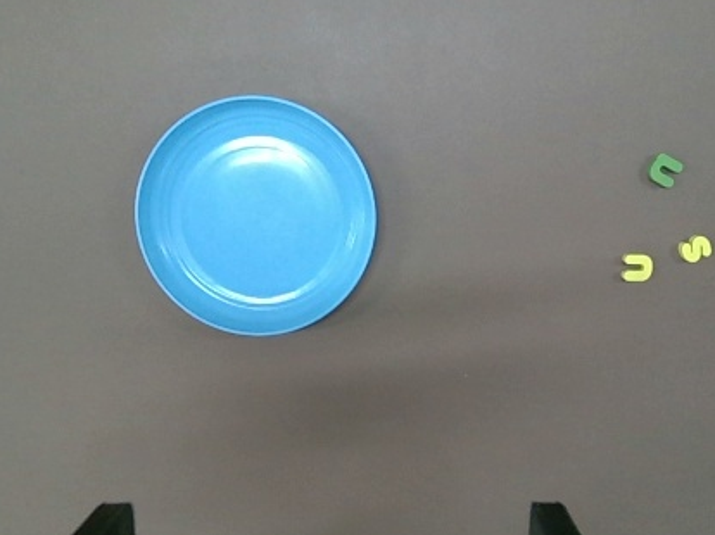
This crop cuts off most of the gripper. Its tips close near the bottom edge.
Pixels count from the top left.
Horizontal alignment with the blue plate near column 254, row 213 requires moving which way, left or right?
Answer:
Left, no doubt.
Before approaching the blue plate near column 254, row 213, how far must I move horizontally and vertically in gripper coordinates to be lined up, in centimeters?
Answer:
You'd move 9.3 centimeters left and 7.0 centimeters up.
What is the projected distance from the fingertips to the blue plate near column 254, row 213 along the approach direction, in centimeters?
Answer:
I'd say 40.9 centimeters.
